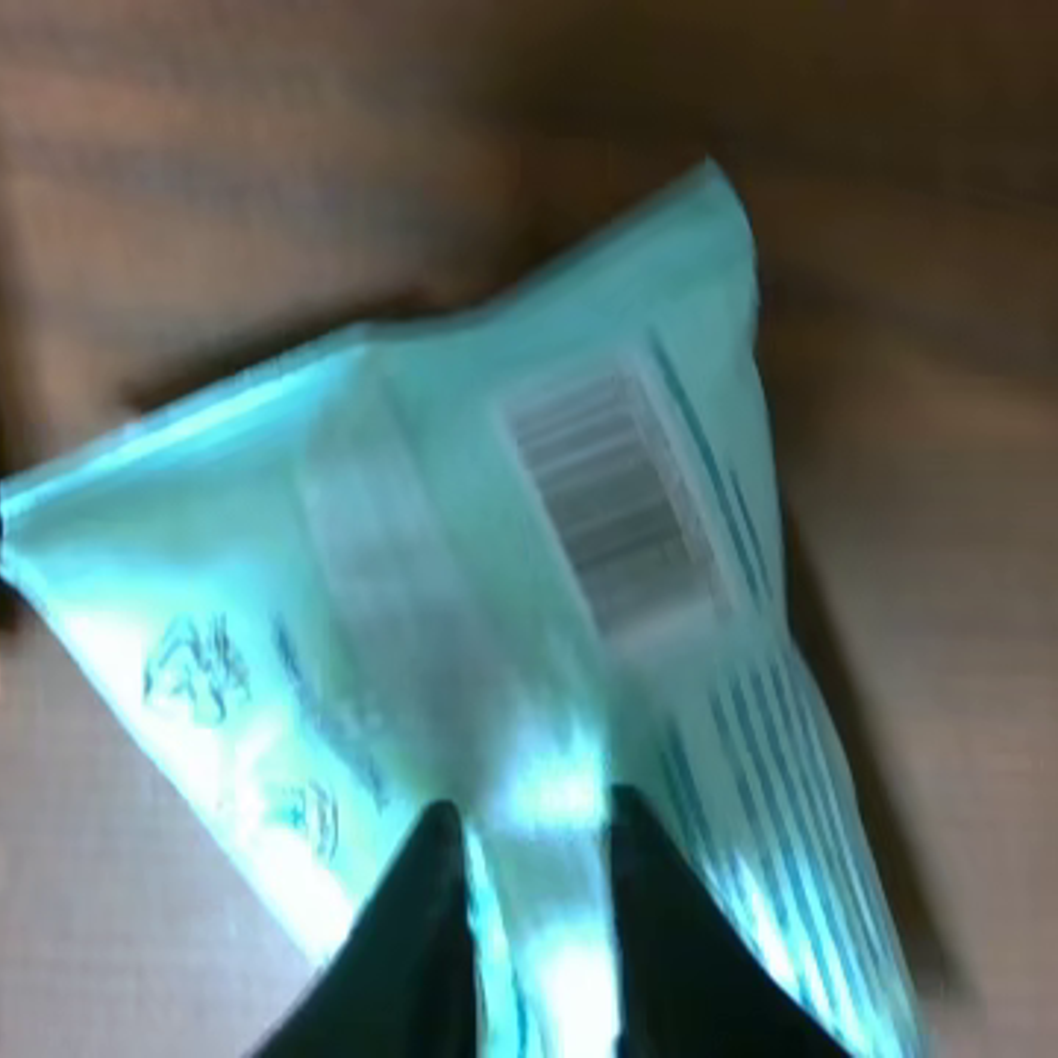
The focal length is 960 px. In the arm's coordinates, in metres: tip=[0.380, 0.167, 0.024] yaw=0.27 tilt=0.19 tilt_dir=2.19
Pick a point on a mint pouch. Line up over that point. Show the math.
Mint pouch: at (404, 577)
Where the gripper would land: (511, 832)
Offset right in the picture ~ -0.011 m
Offset up in the picture ~ 0.026 m
Picture right, in the arm's axes = (cos(yaw), sin(yaw)) = (cos(0.27), sin(0.27)) = (0.964, 0.267)
Picture up, in the arm's axes = (-sin(yaw), cos(yaw)) = (-0.267, 0.964)
Move = offset right * picture right + offset up * picture up = -0.011 * (0.964, 0.267) + 0.026 * (-0.267, 0.964) = (-0.018, 0.022) m
New position = tip + move = (0.380, 0.167) + (-0.018, 0.022) = (0.362, 0.189) m
Length of the move = sqrt((-0.018)**2 + 0.022**2) = 0.028 m
Already lined up (within 0.02 m)? 0.028 >= 0.02, so no
